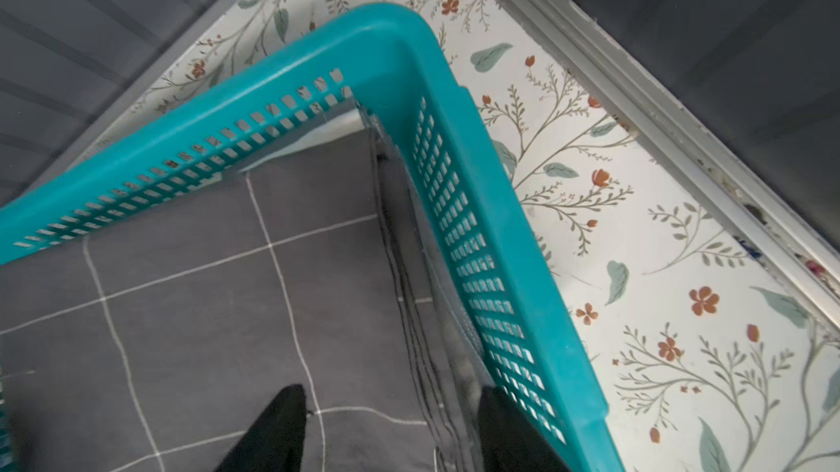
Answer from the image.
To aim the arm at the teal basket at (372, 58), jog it 0.016 meters left and 0.082 meters up.
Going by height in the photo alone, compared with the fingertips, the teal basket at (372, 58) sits higher.
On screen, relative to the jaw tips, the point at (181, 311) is higher.
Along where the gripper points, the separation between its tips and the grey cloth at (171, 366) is 0.060 meters.
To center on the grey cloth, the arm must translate left.
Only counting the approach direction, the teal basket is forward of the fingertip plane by 0.125 meters.
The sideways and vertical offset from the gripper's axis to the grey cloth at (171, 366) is 0.123 meters left and 0.056 meters down.
